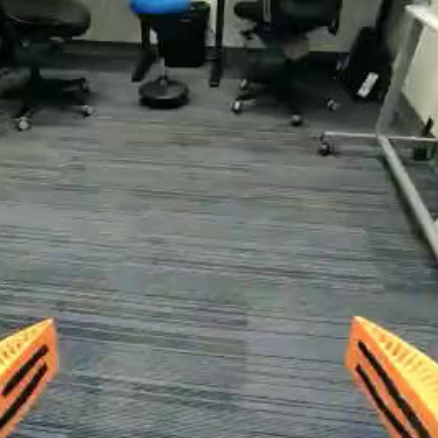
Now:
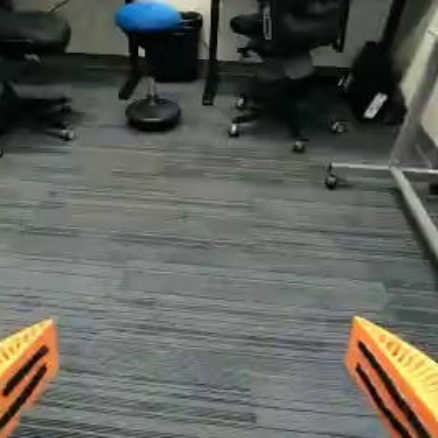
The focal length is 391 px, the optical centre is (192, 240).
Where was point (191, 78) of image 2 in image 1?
[199, 64]
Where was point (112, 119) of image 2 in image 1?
[127, 98]
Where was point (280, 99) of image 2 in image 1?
[280, 79]
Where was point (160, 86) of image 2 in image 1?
[170, 70]
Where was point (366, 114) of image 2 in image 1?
[359, 92]
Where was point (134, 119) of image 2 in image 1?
[146, 97]
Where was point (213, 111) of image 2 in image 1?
[218, 91]
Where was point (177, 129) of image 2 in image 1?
[185, 106]
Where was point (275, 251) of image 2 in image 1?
[271, 203]
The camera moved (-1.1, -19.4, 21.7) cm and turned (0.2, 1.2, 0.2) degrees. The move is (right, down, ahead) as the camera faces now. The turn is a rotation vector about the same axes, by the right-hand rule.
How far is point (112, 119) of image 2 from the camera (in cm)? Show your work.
Match in image 1: (127, 98)
Lens distortion: small
Corrected for the turn = (127, 98) rotated by (-0.2, -1.2, -0.2) degrees = (118, 99)
Parallax in y = 99 − 119 = -20 px
Pixels from centre = 99 − 240 = -141 px
Depth = (focal length × move down − pixels from centre × move ahead) ÷ parallax = (391 × (-19.4) − (-141) × 21.7) ÷ (-20) = (-7585.4 − (-3059.7)) ÷ (-20) = -4525.7 ÷ (-20) = 226.3 cm
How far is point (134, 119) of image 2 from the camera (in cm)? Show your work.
Match in image 1: (146, 97)
Lens distortion: small
Corrected for the turn = (146, 97) rotated by (-0.2, -1.2, -0.2) degrees = (137, 98)
Parallax in y = 98 − 119 = -21 px
Pixels from centre = 98 − 240 = -142 px
Depth = (focal length × move down − pixels from centre × move ahead) ÷ parallax = (391 × (-19.4) − (-142) × 21.7) ÷ (-21) = (-7585.4 − (-3081.4)) ÷ (-21) = -4504 ÷ (-21) = 214.5 cm
